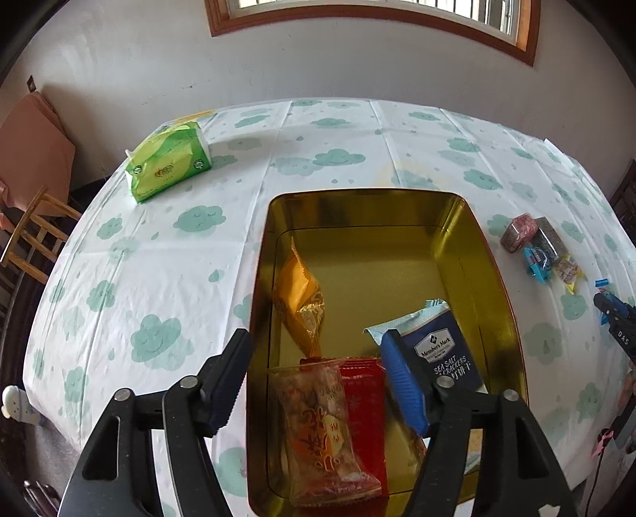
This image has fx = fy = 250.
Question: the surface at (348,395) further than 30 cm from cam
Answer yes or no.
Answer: No

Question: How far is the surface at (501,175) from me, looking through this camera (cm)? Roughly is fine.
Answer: Roughly 28 cm.

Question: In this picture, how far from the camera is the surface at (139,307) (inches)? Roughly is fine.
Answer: Estimated at 8 in.

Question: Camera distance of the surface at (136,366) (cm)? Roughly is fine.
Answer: Somewhere near 17 cm.

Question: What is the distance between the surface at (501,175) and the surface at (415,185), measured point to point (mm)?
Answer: That's roughly 179 mm.

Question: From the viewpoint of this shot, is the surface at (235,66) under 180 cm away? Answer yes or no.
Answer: Yes

